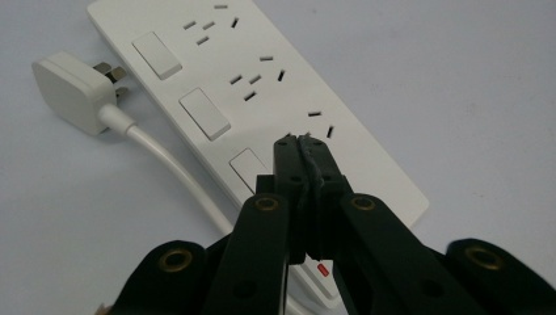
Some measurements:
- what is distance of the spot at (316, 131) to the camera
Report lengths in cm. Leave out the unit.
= 16.2
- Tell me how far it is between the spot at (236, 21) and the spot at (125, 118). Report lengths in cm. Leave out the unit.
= 8.7
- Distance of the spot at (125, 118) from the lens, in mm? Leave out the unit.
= 150
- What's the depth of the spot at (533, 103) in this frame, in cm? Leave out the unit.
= 22.3
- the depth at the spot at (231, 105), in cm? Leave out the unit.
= 15.9
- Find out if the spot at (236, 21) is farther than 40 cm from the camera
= No
